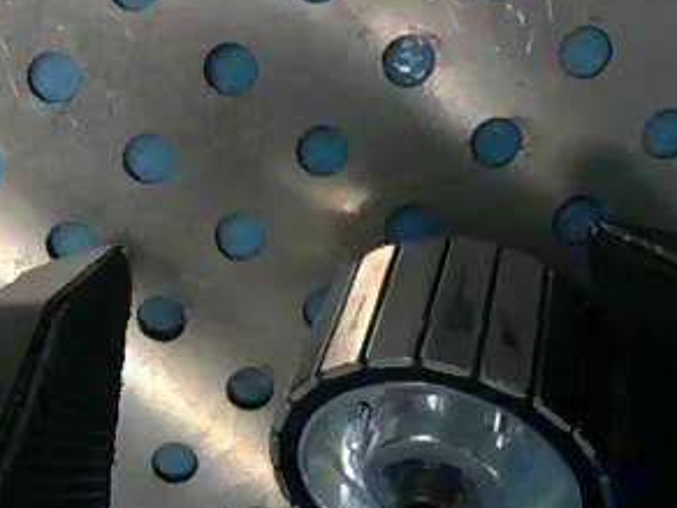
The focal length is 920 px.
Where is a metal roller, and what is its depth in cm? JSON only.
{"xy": [441, 425], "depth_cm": 9.5}
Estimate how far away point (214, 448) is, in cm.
13.3
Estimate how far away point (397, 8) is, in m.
0.112
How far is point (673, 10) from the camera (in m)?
0.110
